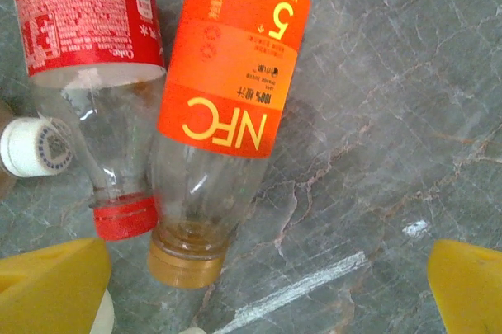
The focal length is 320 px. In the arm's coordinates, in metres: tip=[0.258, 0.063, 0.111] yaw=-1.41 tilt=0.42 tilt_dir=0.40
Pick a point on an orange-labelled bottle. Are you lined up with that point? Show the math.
Orange-labelled bottle: at (227, 78)
Spot straight below the gripper: (285, 185)
Offset right in the image ≈ -0.021 m
Offset up in the image ≈ 0.056 m
Image right, in the arm's axes = (cos(yaw), sin(yaw)) = (cos(-1.41), sin(-1.41)) = (0.160, -0.987)
Image up, in the arm's axes = (-sin(yaw), cos(yaw)) = (0.987, 0.160)
Move = offset right × image right + offset up × image up = -0.021 × (0.160, -0.987) + 0.056 × (0.987, 0.160) = (0.052, 0.030) m
New position = tip + move = (0.258, 0.063) + (0.052, 0.030) = (0.310, 0.093) m
Length of the move = √(0.052² + 0.030²) = 0.060 m
Lined up (within 0.02 m)? 0.060 ≥ 0.02, so no
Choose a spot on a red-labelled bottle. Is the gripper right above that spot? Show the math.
Red-labelled bottle: at (87, 16)
Spot straight below the gripper: (285, 185)
Offset right in the image ≈ -0.081 m
Offset up in the image ≈ 0.083 m
Image right, in the arm's axes = (cos(yaw), sin(yaw)) = (cos(-1.41), sin(-1.41)) = (0.160, -0.987)
Image up, in the arm's axes = (-sin(yaw), cos(yaw)) = (0.987, 0.160)
Move = offset right × image right + offset up × image up = -0.081 × (0.160, -0.987) + 0.083 × (0.987, 0.160) = (0.069, 0.093) m
New position = tip + move = (0.258, 0.063) + (0.069, 0.093) = (0.327, 0.156) m
Length of the move = √(0.069² + 0.093²) = 0.116 m
Lined up (within 0.02 m)? 0.116 ≥ 0.02, so no
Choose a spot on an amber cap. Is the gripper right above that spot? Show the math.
Amber cap: at (186, 261)
Spot straight below the gripper: (285, 185)
Offset right in the image ≈ -0.045 m
Offset up in the image ≈ -0.028 m
Image right, in the arm's axes = (cos(yaw), sin(yaw)) = (cos(-1.41), sin(-1.41)) = (0.160, -0.987)
Image up, in the arm's axes = (-sin(yaw), cos(yaw)) = (0.987, 0.160)
Move = offset right × image right + offset up × image up = -0.045 × (0.160, -0.987) + (-0.028) × (0.987, 0.160) = (-0.035, 0.040) m
New position = tip + move = (0.258, 0.063) + (-0.035, 0.040) = (0.223, 0.103) m
Length of the move = √((-0.035)² + 0.040²) = 0.053 m
Lined up (within 0.02 m)? 0.053 ≥ 0.02, so no
